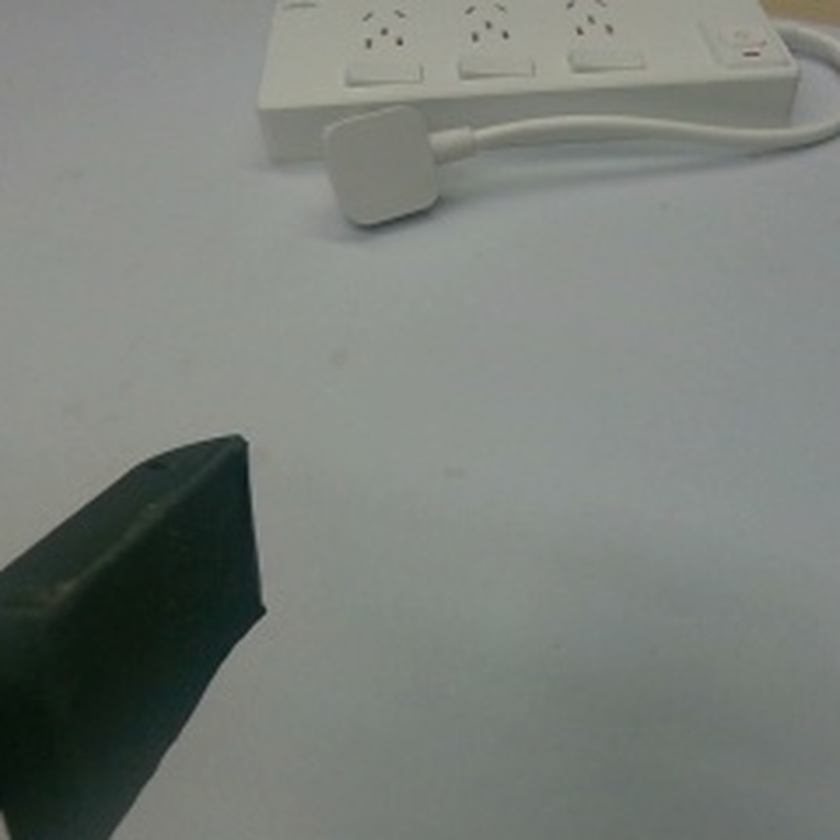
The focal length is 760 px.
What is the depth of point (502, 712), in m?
0.17
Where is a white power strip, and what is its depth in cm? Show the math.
Location: (491, 61)
Edge pixels: (264, 80), (796, 80)
Apparent size = 796 - 264 = 532 px
Real size: about 20.9 cm
Distance from the camera = focal length * real size / apparent size = 760 * 20.9 / 532 = 29.9 cm
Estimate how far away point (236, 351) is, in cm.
24.3
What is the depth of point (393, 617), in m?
0.19
